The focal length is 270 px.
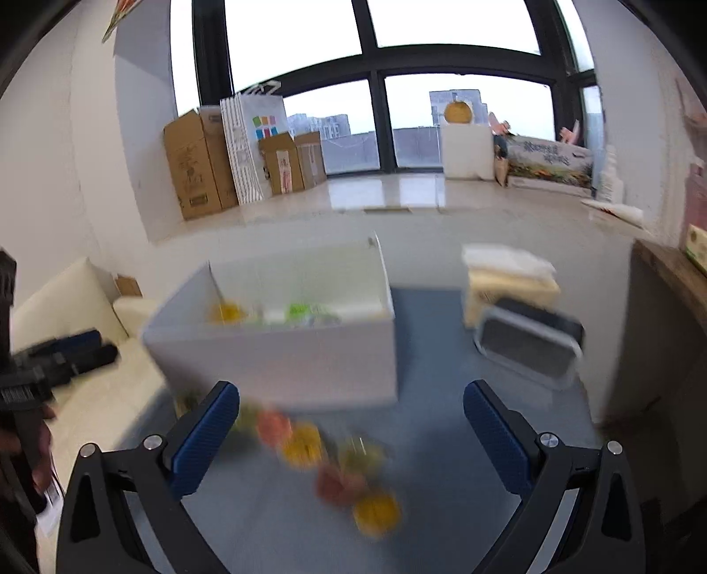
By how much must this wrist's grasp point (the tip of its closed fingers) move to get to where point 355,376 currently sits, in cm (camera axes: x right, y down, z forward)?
(0.6, 3.4, 13.2)

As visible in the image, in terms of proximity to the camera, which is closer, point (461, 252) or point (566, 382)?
point (566, 382)

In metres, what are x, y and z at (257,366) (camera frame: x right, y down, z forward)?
(-0.090, 0.061, 0.254)

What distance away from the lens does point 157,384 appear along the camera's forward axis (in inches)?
27.58

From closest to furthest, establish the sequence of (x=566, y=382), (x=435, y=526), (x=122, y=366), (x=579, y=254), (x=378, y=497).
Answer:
(x=435, y=526) < (x=378, y=497) < (x=566, y=382) < (x=579, y=254) < (x=122, y=366)

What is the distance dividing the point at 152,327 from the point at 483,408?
1.125 feet

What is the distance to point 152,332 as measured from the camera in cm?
24.9

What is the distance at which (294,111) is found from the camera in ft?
2.98

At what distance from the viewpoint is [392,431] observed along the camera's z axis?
0.25m

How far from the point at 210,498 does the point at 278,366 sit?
16.3 cm

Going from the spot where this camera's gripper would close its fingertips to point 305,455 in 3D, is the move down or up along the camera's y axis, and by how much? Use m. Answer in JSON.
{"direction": "down", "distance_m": 0.101}

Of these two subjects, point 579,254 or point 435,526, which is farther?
point 579,254

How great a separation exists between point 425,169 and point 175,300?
0.94 meters

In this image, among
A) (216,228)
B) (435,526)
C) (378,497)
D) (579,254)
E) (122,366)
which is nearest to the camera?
(435,526)

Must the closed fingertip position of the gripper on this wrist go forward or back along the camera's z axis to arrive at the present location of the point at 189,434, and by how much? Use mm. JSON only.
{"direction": "back", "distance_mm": 62}

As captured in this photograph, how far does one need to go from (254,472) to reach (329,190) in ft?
2.39

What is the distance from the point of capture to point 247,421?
10.33 inches

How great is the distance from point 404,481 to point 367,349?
128 mm

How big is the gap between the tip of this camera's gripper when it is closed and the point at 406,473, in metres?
0.15

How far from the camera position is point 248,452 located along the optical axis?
24.7 cm

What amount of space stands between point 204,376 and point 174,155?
0.90 m

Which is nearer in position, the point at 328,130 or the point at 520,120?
the point at 520,120

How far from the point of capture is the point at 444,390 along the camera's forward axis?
0.931 ft

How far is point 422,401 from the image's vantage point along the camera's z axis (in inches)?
10.94

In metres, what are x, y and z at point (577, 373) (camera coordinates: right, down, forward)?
(0.293, 0.087, 0.248)

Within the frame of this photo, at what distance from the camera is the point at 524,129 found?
69.4 cm

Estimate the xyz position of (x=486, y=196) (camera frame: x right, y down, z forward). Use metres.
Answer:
(0.310, -0.246, 0.520)
